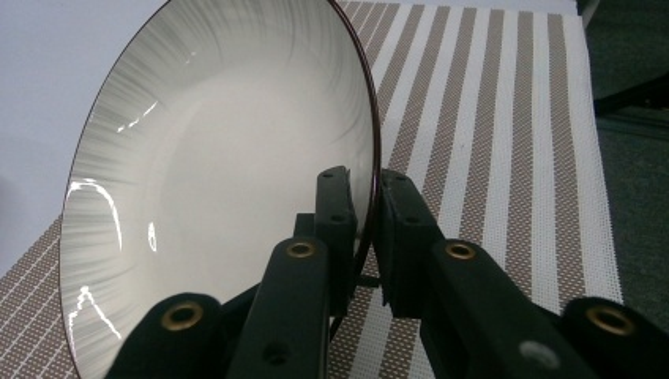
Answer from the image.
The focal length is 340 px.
camera-to-spot at (22, 155) distance ... 24.5 cm
the spot at (540, 340) z distance from camera ... 4.8 cm
distance from camera to the spot at (191, 193) ... 17.3 cm
the spot at (411, 229) depth value ... 7.4 cm
